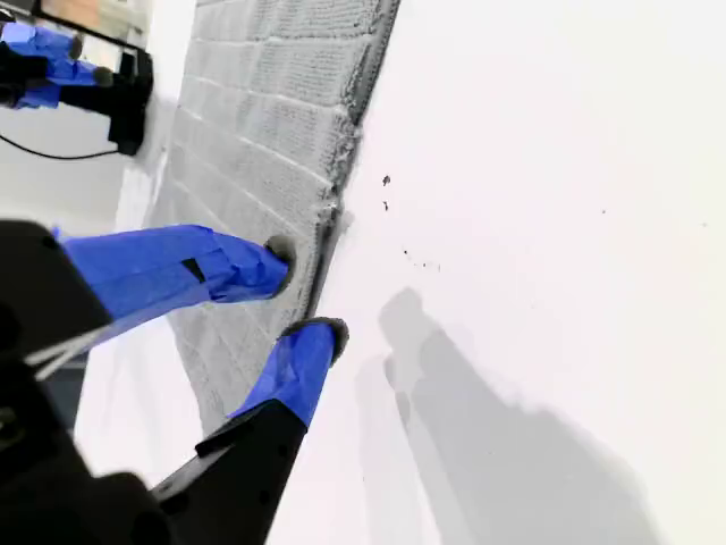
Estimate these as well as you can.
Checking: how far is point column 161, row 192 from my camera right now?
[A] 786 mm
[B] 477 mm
[B] 477 mm

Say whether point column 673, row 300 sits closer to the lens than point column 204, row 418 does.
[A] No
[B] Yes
[B] Yes

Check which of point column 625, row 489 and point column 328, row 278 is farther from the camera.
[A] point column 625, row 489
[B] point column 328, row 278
[B] point column 328, row 278

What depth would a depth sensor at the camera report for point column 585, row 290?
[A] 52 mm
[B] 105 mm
[B] 105 mm

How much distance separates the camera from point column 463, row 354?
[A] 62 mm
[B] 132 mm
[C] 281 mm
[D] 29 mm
[B] 132 mm

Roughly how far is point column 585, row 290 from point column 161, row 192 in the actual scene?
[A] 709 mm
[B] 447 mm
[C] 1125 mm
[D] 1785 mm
[B] 447 mm

